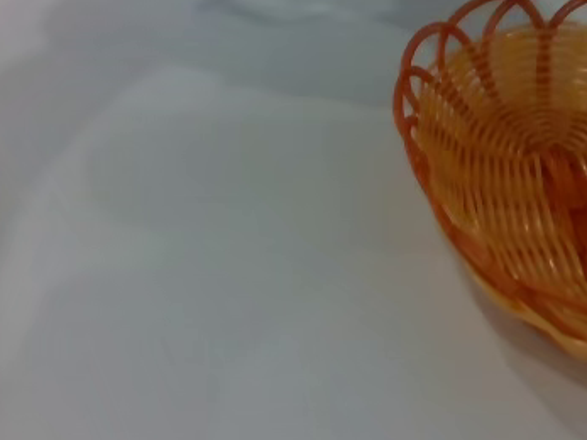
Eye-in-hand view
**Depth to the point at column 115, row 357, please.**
Approximately 35.5 cm.

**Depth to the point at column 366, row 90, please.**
Approximately 44.6 cm.

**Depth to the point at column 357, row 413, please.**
Approximately 32.5 cm.

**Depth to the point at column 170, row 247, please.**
Approximately 39.1 cm.

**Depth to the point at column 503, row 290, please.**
Approximately 30.5 cm.

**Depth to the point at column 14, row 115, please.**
Approximately 46.6 cm.

